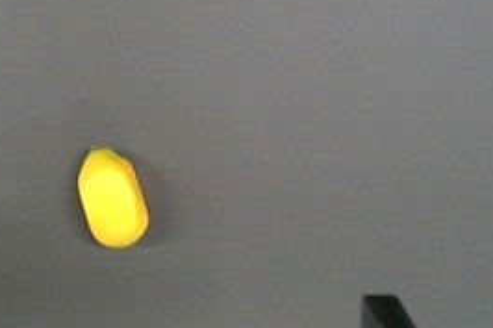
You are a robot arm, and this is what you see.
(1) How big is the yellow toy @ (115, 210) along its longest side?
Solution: That's around 3.1 in.
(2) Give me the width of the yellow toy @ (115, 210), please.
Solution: I'd estimate 1.8 in.
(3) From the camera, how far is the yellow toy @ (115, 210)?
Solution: The depth is 21.8 in.
